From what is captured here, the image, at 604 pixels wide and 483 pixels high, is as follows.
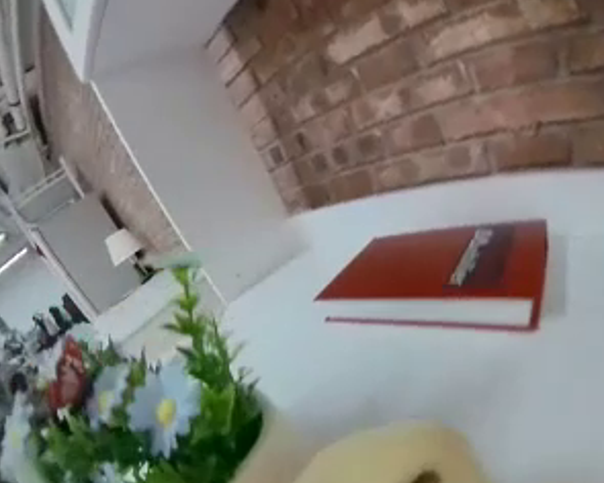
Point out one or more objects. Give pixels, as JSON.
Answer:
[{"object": "yellow cloth", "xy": [377, 475]}]

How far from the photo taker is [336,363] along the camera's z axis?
1.006 ft

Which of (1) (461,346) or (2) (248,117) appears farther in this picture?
(2) (248,117)

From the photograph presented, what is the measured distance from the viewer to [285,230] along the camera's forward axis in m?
0.76

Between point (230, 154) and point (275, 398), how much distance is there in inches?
21.42

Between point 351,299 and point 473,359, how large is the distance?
15.7cm

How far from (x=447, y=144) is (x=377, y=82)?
158mm

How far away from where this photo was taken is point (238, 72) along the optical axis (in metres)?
0.76

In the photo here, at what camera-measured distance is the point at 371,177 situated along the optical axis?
63.3cm

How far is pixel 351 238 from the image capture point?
62.3 centimetres

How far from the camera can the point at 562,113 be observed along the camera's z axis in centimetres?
34.1

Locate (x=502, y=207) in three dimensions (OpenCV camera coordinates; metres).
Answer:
(0.264, -0.060, 0.379)

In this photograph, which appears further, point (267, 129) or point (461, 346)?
point (267, 129)

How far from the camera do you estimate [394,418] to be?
20.8 centimetres

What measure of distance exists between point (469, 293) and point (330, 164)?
0.50 metres

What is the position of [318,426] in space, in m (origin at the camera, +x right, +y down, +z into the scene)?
(0.011, 0.158, 0.235)

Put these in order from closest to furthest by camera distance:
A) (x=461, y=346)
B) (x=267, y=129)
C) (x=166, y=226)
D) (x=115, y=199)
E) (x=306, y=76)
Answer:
(x=461, y=346) → (x=306, y=76) → (x=267, y=129) → (x=166, y=226) → (x=115, y=199)

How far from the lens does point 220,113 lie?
690 millimetres
